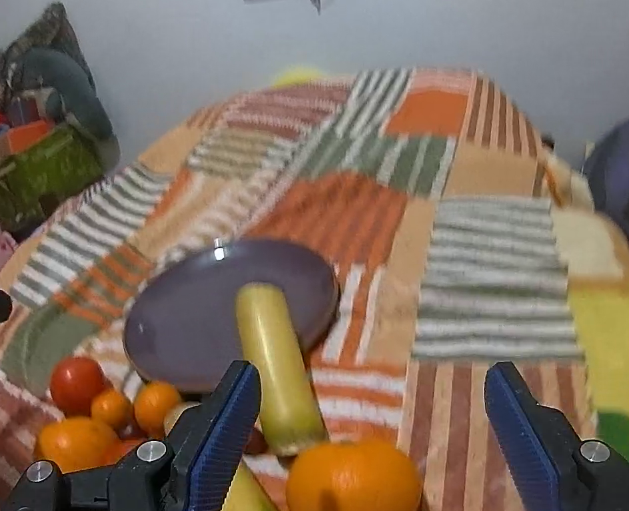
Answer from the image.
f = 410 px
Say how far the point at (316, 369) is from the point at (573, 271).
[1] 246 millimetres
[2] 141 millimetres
1

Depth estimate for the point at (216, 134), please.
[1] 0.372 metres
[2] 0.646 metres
2

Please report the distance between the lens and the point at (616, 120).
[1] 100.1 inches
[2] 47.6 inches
2

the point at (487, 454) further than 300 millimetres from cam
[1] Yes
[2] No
2

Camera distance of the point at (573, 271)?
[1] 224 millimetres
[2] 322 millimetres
2

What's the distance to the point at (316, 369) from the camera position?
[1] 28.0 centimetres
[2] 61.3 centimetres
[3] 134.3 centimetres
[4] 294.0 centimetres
1

